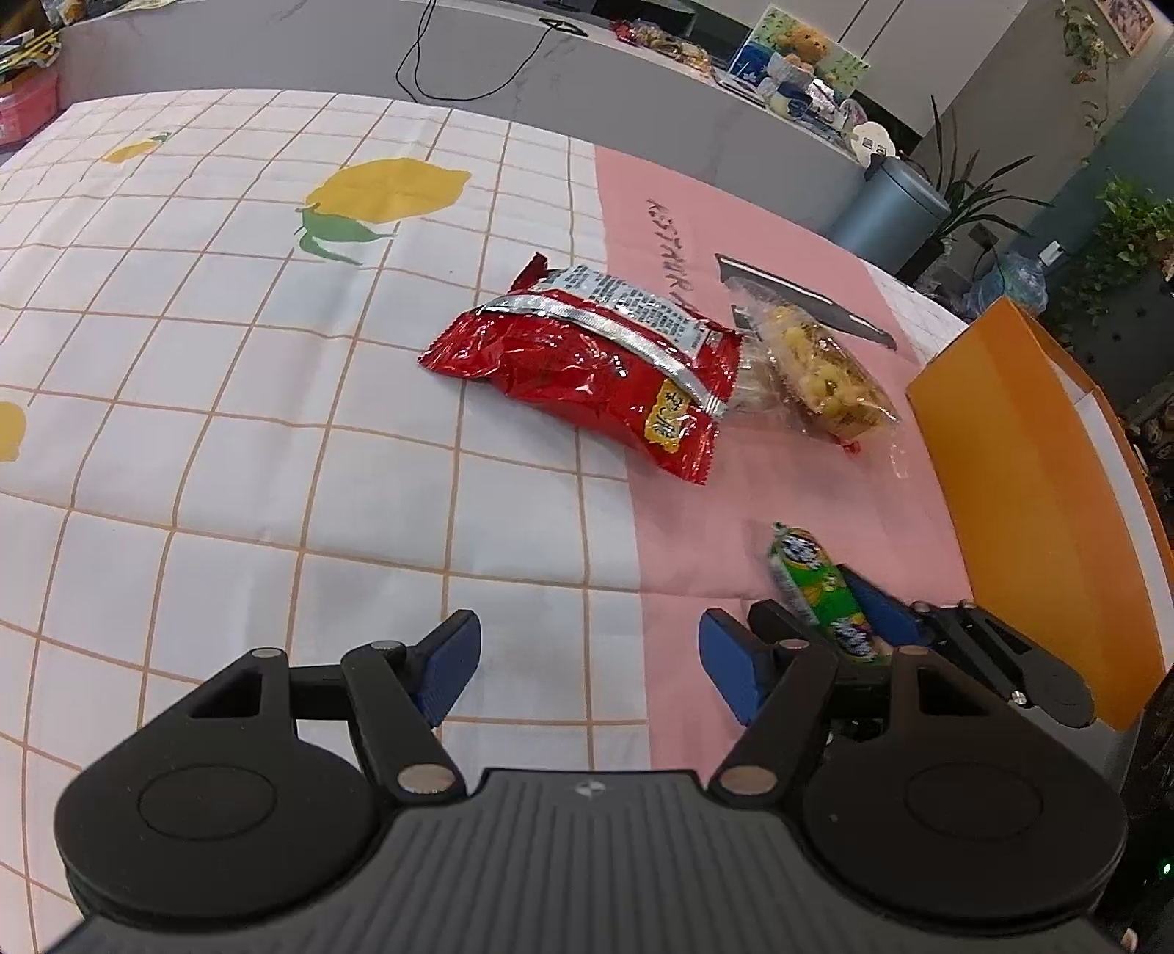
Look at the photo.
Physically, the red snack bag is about 11.8 centimeters in length.
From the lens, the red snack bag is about 22.1 centimeters away.
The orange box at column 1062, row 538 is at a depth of 23.1 centimeters.
